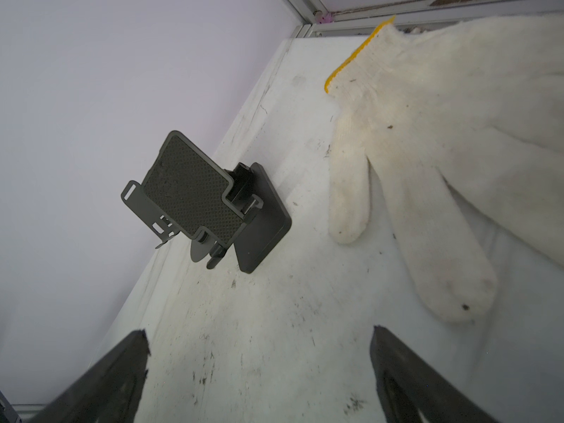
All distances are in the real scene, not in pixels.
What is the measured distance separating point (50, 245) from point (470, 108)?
658mm

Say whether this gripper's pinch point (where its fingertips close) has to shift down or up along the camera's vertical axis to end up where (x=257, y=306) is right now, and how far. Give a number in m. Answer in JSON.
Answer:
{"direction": "down", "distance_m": 0.030}

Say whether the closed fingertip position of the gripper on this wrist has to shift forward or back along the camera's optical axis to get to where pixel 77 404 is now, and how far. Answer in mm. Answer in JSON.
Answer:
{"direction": "back", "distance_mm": 39}

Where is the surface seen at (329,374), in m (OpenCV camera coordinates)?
(0.026, 0.089, 0.146)

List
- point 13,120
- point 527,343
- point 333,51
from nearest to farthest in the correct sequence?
point 527,343 < point 333,51 < point 13,120

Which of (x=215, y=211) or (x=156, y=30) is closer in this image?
(x=215, y=211)

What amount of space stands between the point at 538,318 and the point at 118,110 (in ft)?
1.644

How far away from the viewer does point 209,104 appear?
42.4 centimetres

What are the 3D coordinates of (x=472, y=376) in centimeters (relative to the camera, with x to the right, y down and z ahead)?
(7.5, 6.2, 10.7)

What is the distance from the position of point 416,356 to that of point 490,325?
0.050 m

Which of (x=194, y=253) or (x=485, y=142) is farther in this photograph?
(x=194, y=253)

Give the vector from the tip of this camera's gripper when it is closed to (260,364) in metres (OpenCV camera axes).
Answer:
(-0.005, 0.061, 0.089)

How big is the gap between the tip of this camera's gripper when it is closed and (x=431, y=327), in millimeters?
85

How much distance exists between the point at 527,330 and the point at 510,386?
0.020m

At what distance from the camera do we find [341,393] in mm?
138

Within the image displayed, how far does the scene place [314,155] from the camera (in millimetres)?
226

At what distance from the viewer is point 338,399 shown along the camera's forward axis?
0.452 ft

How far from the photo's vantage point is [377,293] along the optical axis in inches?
5.66

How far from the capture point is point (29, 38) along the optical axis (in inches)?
11.31

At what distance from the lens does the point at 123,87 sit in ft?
1.179

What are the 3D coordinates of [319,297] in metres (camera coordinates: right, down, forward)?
(0.024, 0.055, 0.169)

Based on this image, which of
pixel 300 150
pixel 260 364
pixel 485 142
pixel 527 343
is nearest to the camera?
pixel 527 343

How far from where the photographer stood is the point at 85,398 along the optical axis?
0.059 meters

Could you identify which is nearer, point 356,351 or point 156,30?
point 356,351

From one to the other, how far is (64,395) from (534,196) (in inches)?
6.96

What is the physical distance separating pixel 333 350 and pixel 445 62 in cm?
17.8

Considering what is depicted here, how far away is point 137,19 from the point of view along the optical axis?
0.327 meters
